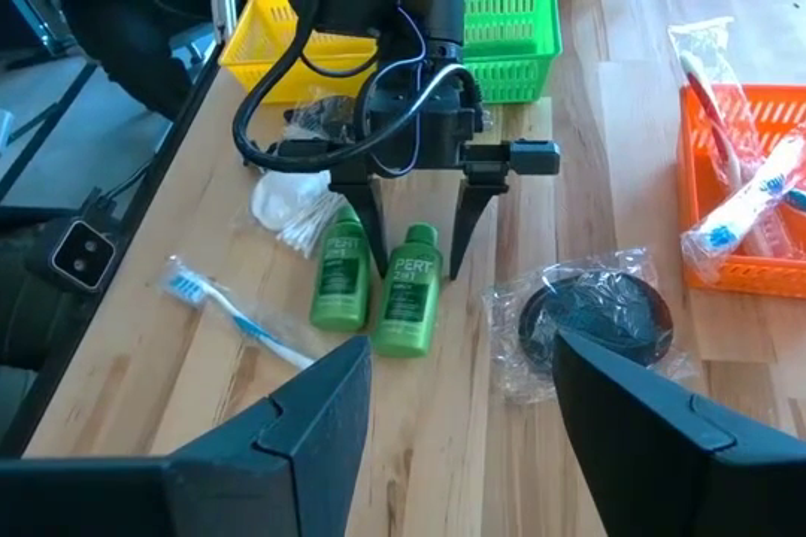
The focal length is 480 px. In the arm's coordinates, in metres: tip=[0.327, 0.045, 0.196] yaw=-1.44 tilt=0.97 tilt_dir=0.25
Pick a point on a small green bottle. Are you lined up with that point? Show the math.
Small green bottle: pixel (412, 281)
Going straight down, the gripper lands at: (500, 499)
Offset right in the picture ≈ -0.048 m
Offset up in the picture ≈ 0.133 m
Picture right, in the arm's axes = (cos(yaw), sin(yaw)) = (cos(-1.44), sin(-1.44)) = (0.130, -0.991)
Picture up, in the arm's axes = (-sin(yaw), cos(yaw)) = (0.991, 0.130)
Move = offset right · picture right + offset up · picture up = -0.048 · (0.130, -0.991) + 0.133 · (0.991, 0.130) = (0.126, 0.065) m
Goal = tip + move = (0.327, 0.045) + (0.126, 0.065) = (0.453, 0.110) m
Length of the move = √(0.126² + 0.065²) = 0.142 m
Lined up (within 0.02 m)? 0.142 ≥ 0.02, so no
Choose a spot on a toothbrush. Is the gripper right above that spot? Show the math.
Toothbrush: pixel (191, 288)
Going straight down, the gripper lands at: (500, 499)
Offset right in the picture ≈ -0.219 m
Offset up in the picture ≈ 0.146 m
Picture right, in the arm's axes = (cos(yaw), sin(yaw)) = (cos(-1.44), sin(-1.44)) = (0.130, -0.991)
Picture up, in the arm's axes = (-sin(yaw), cos(yaw)) = (0.991, 0.130)
Move = offset right · picture right + offset up · picture up = -0.219 · (0.130, -0.991) + 0.146 · (0.991, 0.130) = (0.116, 0.236) m
Goal = tip + move = (0.327, 0.045) + (0.116, 0.236) = (0.443, 0.281) m
Length of the move = √(0.116² + 0.236²) = 0.263 m
Lined up (within 0.02 m)? 0.263 ≥ 0.02, so no
